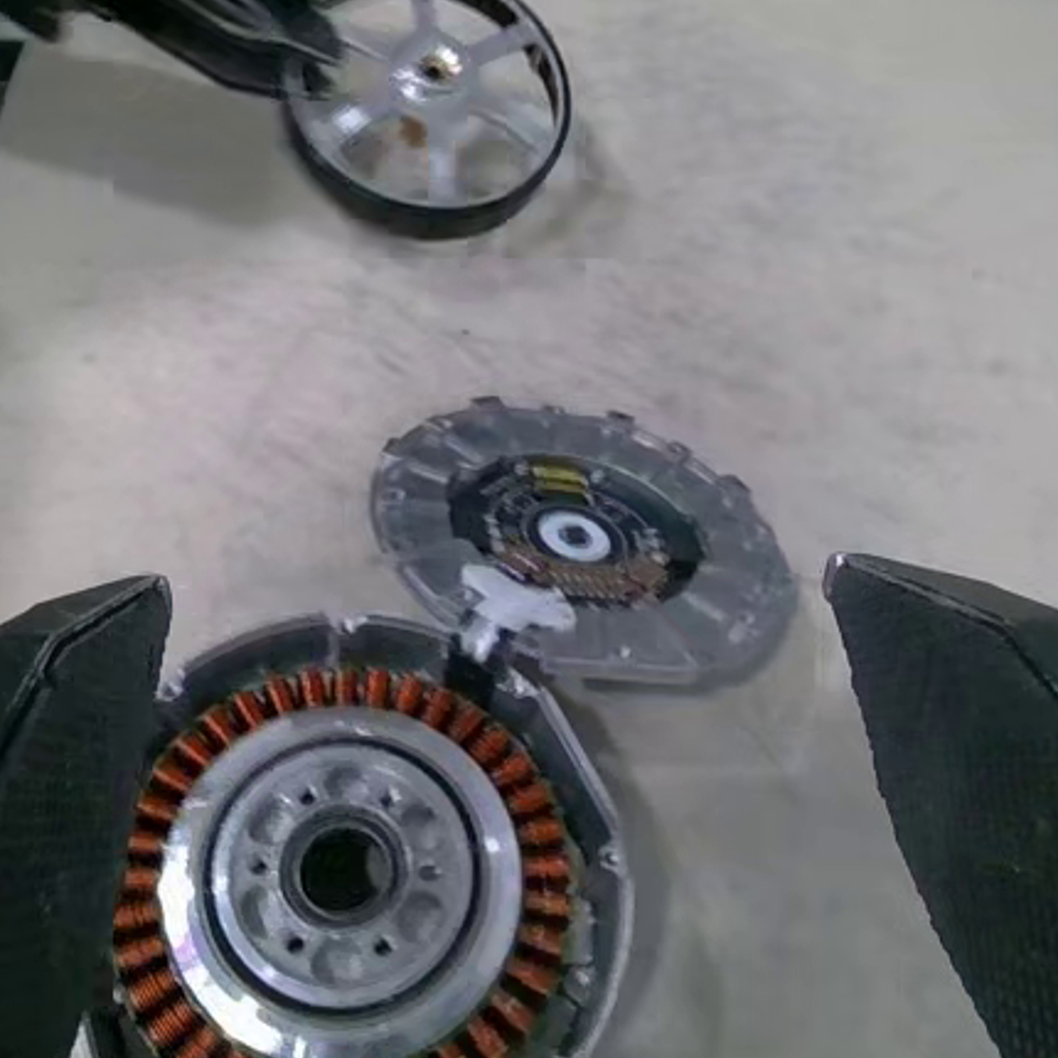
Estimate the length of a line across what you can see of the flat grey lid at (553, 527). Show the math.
True span: about 9.9 cm
Endpoints: (382, 453), (784, 627)
Span in the image = sqrt((784 - 382)^2 + (627 - 453)^2) = 438 px
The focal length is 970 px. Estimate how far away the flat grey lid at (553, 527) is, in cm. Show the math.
Depth = focal length * true span / span in the image = 970 * 9.9 / 438 = 21.9 cm
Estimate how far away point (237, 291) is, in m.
0.28
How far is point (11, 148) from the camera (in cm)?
32.1
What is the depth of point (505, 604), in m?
0.19
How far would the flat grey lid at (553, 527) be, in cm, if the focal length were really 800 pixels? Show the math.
Depth = focal length * true span / span in the image = 800 * 9.9 / 438 = 18.1 cm
